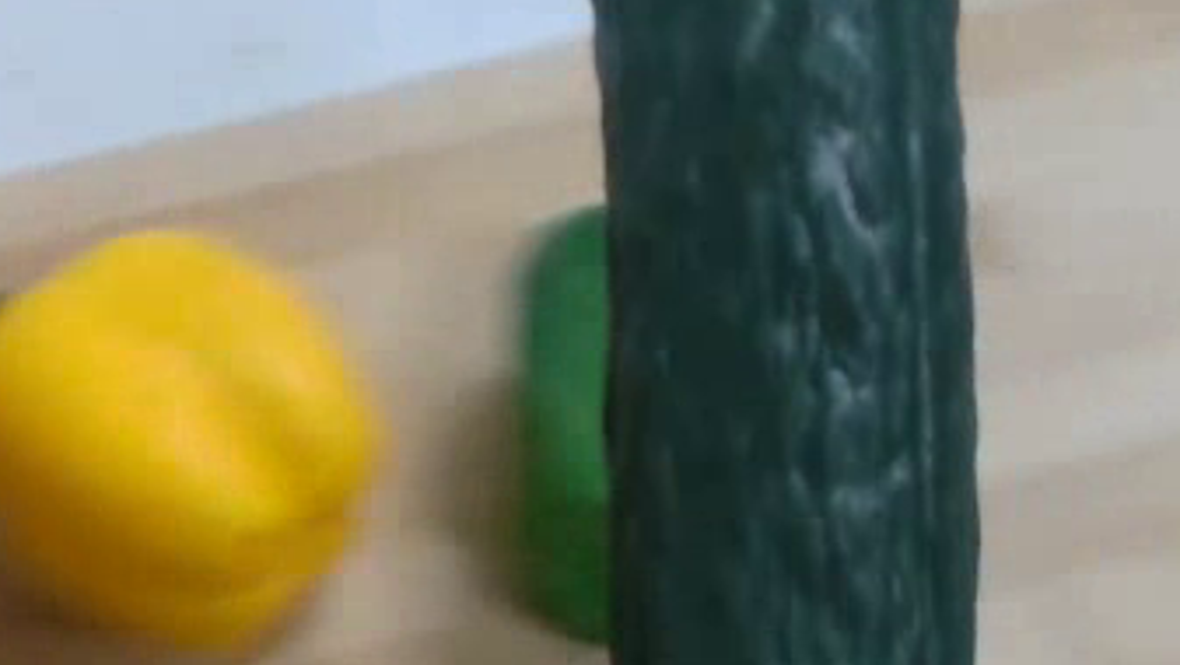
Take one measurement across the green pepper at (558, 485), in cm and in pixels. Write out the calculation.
Actual size ≈ 8.7 cm
Endpoints: (558, 218), (558, 631)
Size in pixels = 631 − 218 = 413 px
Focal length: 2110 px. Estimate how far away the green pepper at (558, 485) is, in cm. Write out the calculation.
Distance = focal length × actual size ÷ size in pixels = 2110 × 8.7 ÷ 413 = 44.4 cm
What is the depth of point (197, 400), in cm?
39.9
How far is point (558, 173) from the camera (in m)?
0.492
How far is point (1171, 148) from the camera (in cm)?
49.4
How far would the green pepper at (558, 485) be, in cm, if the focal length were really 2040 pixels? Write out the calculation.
Distance = focal length × actual size ÷ size in pixels = 2040 × 8.7 ÷ 413 = 43.0 cm
